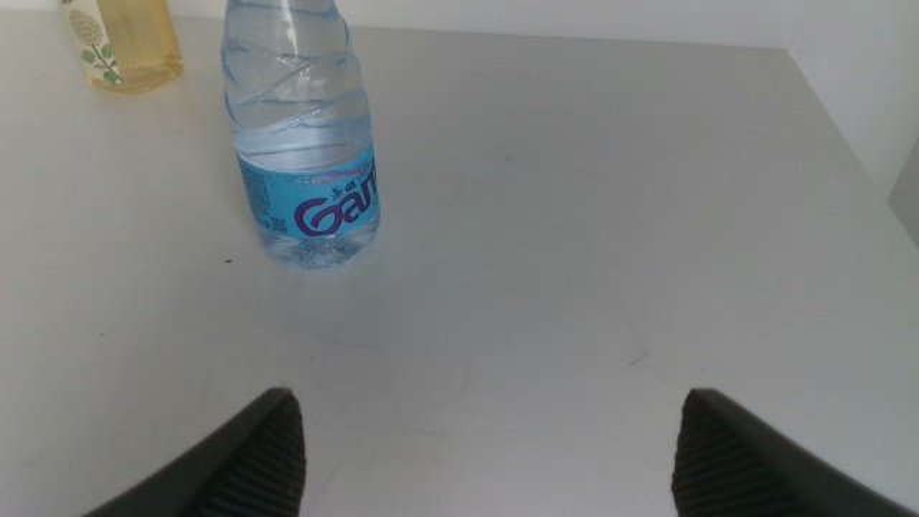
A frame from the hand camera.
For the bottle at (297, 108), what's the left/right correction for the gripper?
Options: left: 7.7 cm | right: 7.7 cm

left: 7.7 cm

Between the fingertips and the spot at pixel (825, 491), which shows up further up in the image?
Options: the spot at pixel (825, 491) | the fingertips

the fingertips

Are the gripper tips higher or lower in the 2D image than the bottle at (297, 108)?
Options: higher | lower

lower

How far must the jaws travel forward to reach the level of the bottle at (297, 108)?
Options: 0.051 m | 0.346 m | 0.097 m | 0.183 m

0.183 m

